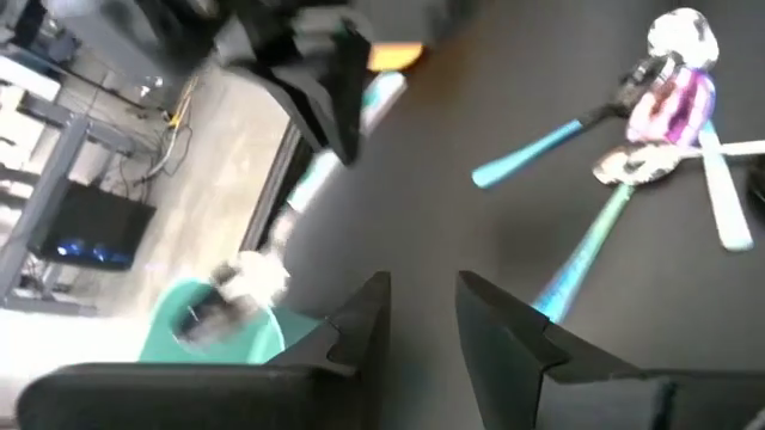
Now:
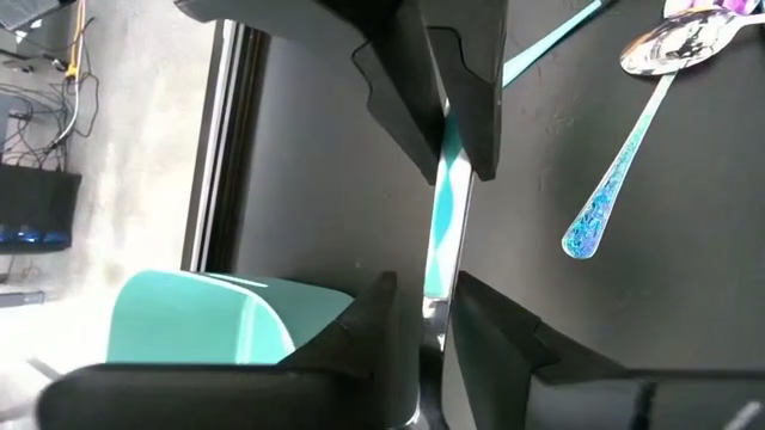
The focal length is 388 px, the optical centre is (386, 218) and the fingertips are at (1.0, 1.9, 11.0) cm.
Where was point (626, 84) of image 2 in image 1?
[597, 188]
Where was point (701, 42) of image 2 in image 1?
[656, 163]
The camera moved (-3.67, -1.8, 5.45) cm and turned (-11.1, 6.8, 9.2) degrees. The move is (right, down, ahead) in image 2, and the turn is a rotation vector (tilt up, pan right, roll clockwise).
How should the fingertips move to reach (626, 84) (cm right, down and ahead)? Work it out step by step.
Match in image 1: (597, 188)
Lens distortion: small
Corrected for the turn = (597, 188) rotated by (11.1, -6.8, -9.2) degrees = (535, 84)
Shift in x = 535 − 626 = -91 px
Pixels from centre = 535 − 386 = 149 px
Depth = (focal length × move right − pixels from centre × move ahead) / shift = (388 × (-3.67) − 149 × 5.45) / (-91) = (-1423.96 − 812.05) / (-91) = -2236.01 / (-91) = 24.6 cm
Right of the camera ≈ 15.5 cm
Down from the camera ≈ -8.6 cm
Offset = (right, down, depth) − fingertips = (15.5, -8.6, 24.6) − (1.0, 1.9, 11.0) = (14.5, -10.5, 13.6) cm
Between the fingers? no
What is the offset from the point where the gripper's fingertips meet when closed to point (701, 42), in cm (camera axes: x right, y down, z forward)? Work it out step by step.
Match in image 1: (656, 163)
Lens distortion: small
Corrected for the turn = (656, 163) rotated by (11.1, -6.8, -9.2) degrees = (588, 51)
Shift in x = 588 − 701 = -113 px
Pixels from centre = 588 − 386 = 202 px
Depth = (focal length × move right − pixels from centre × move ahead) / shift = (388 × (-3.67) − 202 × 5.45) / (-113) = (-1423.96 − 1100.9) / (-113) = -2524.86 / (-113) = 22.3 cm
Right of the camera ≈ 18.3 cm
Down from the camera ≈ -10.3 cm
Offset = (right, down, depth) − fingertips = (18.3, -10.3, 22.3) − (1.0, 1.9, 11.0) = (17.3, -12.2, 11.3) cm
Between the fingers? no
